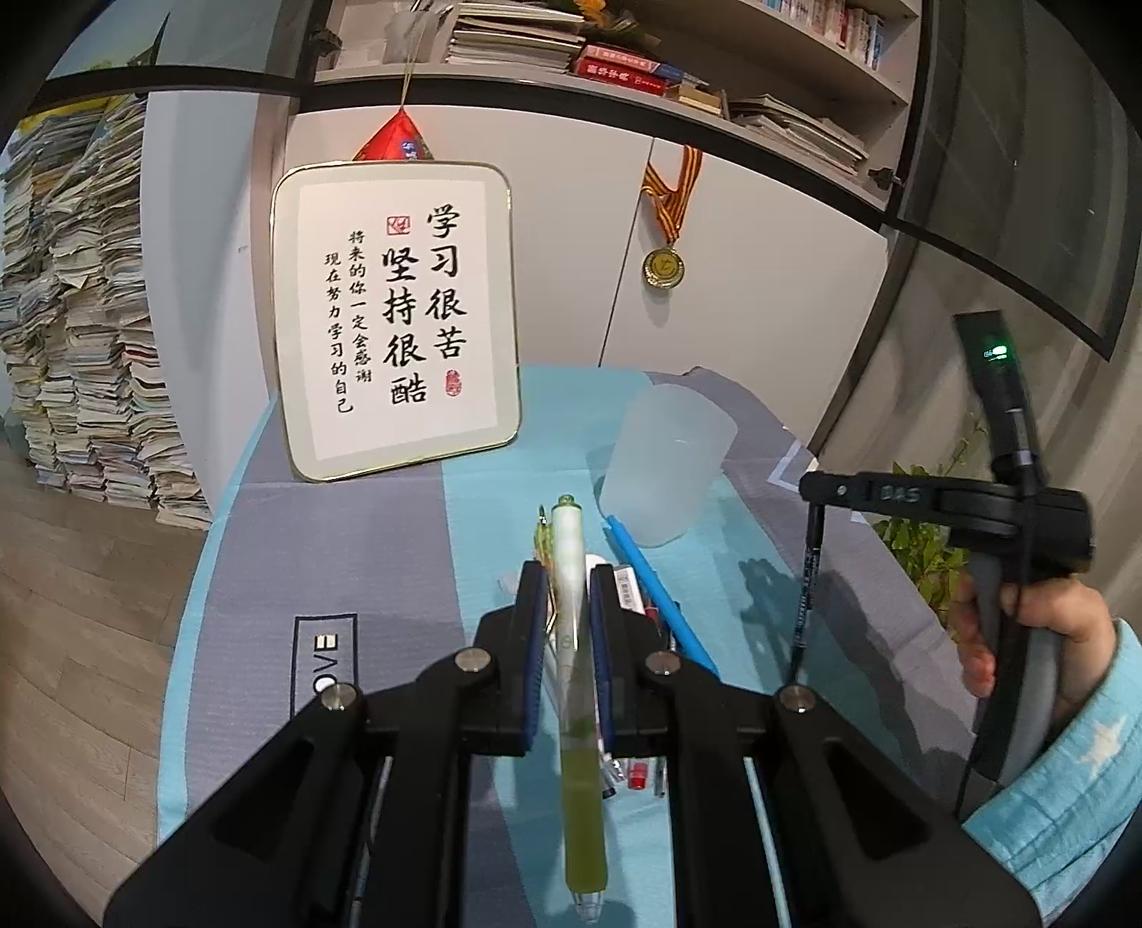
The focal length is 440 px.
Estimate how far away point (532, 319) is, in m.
0.64
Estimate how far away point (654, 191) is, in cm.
52.4
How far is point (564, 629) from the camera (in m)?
0.11
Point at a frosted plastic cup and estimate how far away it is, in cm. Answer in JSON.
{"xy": [667, 464], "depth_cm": 26.4}
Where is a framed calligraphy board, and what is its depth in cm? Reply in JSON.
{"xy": [396, 321], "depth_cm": 29.3}
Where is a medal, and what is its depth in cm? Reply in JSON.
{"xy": [664, 264], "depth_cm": 59.5}
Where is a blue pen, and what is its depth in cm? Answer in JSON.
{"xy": [660, 592], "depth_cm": 25.6}
